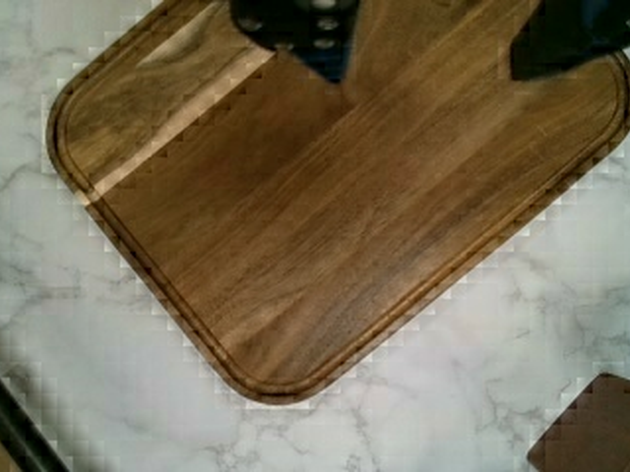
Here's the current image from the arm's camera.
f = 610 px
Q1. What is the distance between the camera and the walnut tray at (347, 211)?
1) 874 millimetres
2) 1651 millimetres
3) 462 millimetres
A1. 3) 462 millimetres

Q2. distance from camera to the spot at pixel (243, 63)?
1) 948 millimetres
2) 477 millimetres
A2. 2) 477 millimetres

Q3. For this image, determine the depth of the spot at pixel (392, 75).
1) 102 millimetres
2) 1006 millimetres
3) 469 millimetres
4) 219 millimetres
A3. 3) 469 millimetres

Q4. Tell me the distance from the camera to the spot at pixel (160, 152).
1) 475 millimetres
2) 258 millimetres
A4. 1) 475 millimetres

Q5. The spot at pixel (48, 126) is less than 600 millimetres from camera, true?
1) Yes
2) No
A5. 1) Yes

